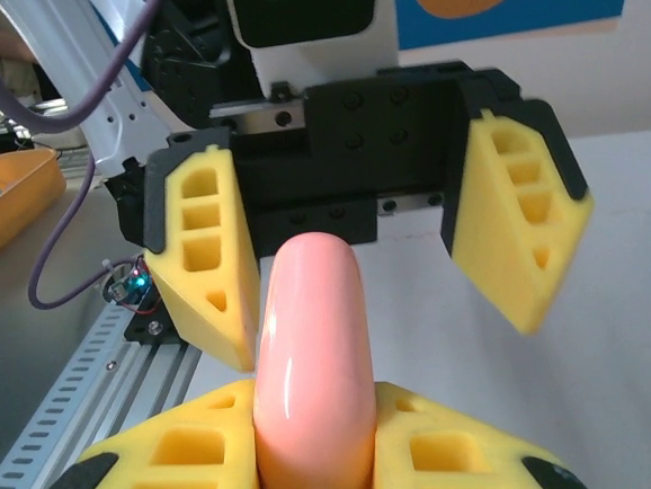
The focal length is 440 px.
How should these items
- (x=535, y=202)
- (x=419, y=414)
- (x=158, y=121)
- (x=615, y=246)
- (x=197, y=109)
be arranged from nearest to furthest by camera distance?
(x=419, y=414) → (x=535, y=202) → (x=197, y=109) → (x=158, y=121) → (x=615, y=246)

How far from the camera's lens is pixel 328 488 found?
0.068m

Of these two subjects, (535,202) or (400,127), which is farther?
(400,127)

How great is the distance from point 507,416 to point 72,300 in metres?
0.466

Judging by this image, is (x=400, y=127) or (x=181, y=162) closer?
(x=181, y=162)

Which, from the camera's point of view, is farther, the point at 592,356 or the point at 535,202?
the point at 592,356

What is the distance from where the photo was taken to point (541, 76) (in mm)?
631

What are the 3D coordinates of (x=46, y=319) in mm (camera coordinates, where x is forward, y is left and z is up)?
(480, 313, -84)

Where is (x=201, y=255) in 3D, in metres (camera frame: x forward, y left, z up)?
(0.128, 0.036, -0.003)

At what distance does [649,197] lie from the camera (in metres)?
0.480

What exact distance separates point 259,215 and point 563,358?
286 mm

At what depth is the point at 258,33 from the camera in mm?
135

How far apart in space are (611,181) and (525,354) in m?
0.286

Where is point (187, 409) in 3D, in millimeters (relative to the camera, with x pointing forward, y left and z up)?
(76, 24, -29)

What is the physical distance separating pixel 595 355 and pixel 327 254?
32.7cm

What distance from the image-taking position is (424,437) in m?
0.070

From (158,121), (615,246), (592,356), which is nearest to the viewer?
(592,356)

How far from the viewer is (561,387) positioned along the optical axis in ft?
1.055

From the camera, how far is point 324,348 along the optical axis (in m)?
0.076

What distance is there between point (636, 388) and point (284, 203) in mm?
297

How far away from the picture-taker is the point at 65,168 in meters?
0.827

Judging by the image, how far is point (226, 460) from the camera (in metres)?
0.062

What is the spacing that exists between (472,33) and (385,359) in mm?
477
